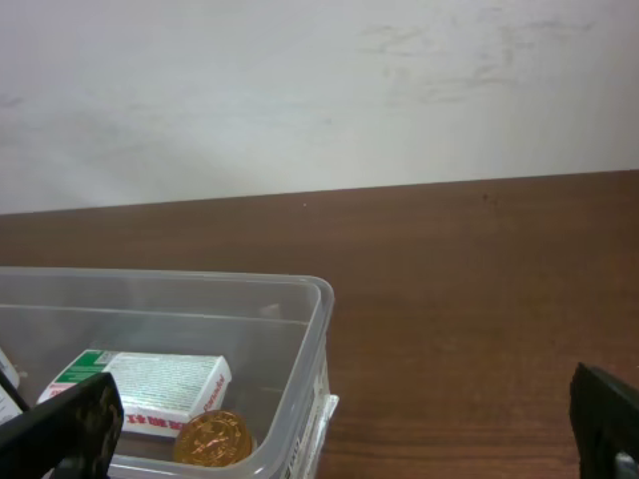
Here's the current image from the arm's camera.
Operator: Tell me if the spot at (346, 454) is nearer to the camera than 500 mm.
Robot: yes
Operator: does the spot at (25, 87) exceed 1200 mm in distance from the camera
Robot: no
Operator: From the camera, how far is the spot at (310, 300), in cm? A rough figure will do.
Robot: It's about 26 cm away.
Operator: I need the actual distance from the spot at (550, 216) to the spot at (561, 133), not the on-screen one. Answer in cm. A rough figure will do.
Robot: Looks like 14 cm.
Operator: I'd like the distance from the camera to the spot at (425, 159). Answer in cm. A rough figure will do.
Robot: 59 cm from the camera.
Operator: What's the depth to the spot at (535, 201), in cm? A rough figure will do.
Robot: About 52 cm from the camera.
